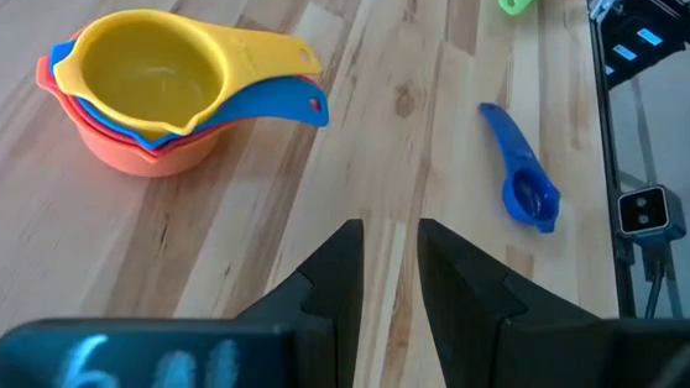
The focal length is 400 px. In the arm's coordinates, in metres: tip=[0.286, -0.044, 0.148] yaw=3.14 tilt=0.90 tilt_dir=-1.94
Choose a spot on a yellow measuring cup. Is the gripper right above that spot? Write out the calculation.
Yellow measuring cup: at (156, 64)
Going straight down, the gripper lands at: (267, 313)
Gap right in the image ≈ -0.088 m
Gap up in the image ≈ 0.130 m
Image right, in the arm's axes = (cos(yaw), sin(yaw)) = (cos(3.14), sin(3.14)) = (-1.000, 0.002)
Image up, in the arm's axes = (-sin(yaw), cos(yaw)) = (-0.002, -1.000)
Move = gap right × image right + gap up × image up = -0.088 × (-1.000, 0.002) + 0.130 × (-0.002, -1.000) = (0.088, -0.130) m
Goal = tip + move = (0.286, -0.044) + (0.088, -0.130) = (0.374, -0.174) m
Length of the move = √(0.088² + (-0.130)²) = 0.157 m
Lined up (within 0.02 m)? 0.157 ≥ 0.02, so no
